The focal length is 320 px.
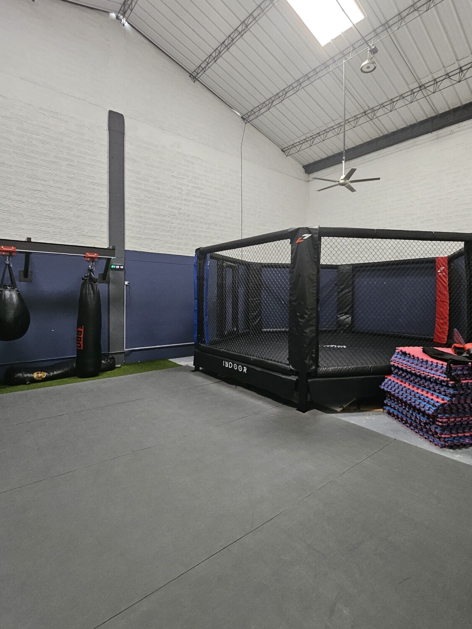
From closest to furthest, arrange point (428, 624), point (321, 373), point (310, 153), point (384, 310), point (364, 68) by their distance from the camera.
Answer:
point (428, 624) → point (321, 373) → point (364, 68) → point (384, 310) → point (310, 153)

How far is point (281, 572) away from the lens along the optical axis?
1394mm

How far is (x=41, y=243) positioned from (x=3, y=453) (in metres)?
3.19

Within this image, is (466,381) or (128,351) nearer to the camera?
(466,381)

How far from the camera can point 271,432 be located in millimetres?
2775

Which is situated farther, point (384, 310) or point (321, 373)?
point (384, 310)

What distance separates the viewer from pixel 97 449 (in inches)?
100

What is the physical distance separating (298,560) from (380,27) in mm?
6766

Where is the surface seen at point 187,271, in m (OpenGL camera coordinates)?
(-0.94, 0.88, -6.50)

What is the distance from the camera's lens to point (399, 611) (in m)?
1.20

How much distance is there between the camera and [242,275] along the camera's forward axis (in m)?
5.64

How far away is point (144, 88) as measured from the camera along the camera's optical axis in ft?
19.4

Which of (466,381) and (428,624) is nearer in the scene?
(428,624)

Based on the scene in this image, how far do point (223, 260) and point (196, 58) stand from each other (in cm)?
435

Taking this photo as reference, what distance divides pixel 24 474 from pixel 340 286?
5.92m

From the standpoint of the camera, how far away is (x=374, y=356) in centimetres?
410

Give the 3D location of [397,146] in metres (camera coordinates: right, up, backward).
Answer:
(3.63, 3.77, -6.79)

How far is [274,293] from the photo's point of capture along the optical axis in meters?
5.80

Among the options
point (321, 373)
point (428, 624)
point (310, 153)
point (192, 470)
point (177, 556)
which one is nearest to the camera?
point (428, 624)

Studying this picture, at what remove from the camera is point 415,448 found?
8.04 ft

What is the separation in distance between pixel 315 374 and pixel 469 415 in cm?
129

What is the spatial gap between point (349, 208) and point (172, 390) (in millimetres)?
6301

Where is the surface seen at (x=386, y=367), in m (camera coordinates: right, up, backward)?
(1.57, -0.53, -3.31)
